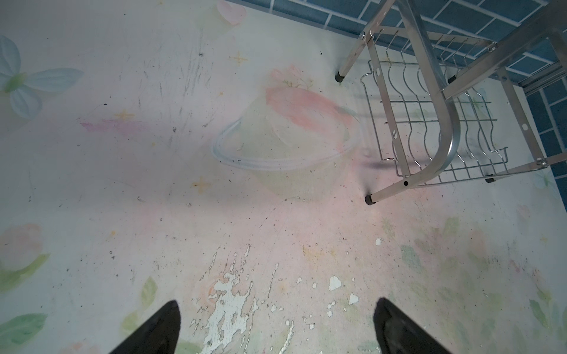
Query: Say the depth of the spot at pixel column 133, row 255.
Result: Maybe 23.3 cm.
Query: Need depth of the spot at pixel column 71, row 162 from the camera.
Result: The camera is 23.9 cm from the spot at pixel column 71, row 162.
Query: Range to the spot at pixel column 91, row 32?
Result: Its depth is about 28.3 cm.
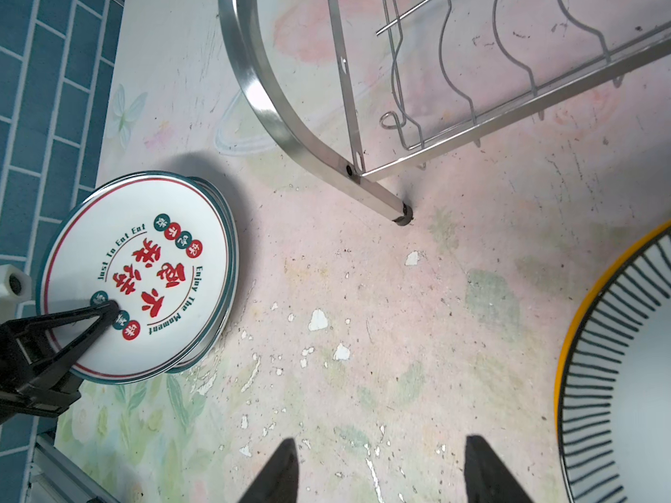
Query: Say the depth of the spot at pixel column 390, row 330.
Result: Maybe 24.8 cm.
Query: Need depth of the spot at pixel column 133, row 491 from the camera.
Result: The camera is 41.4 cm from the spot at pixel column 133, row 491.
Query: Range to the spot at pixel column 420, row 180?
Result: Its depth is about 25.1 cm.
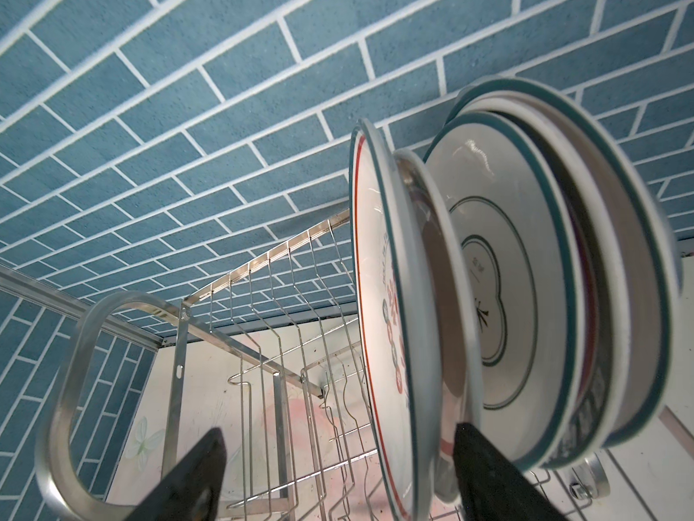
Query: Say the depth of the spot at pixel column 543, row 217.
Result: Maybe 12.1 cm.
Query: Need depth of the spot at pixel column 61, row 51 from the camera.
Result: The camera is 26.9 cm from the spot at pixel column 61, row 51.
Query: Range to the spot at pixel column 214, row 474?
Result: Its depth is about 8.1 cm.
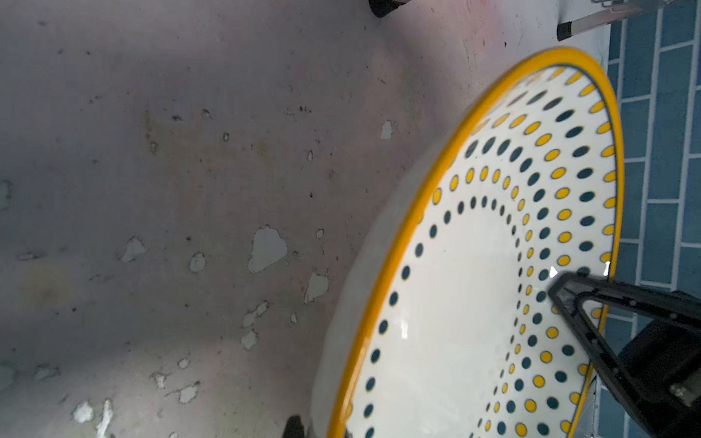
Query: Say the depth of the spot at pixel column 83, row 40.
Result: Maybe 9.6 cm.
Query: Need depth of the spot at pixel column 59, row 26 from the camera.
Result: The camera is 9.2 cm from the spot at pixel column 59, row 26.
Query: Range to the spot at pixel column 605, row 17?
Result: Its depth is about 37.3 cm.
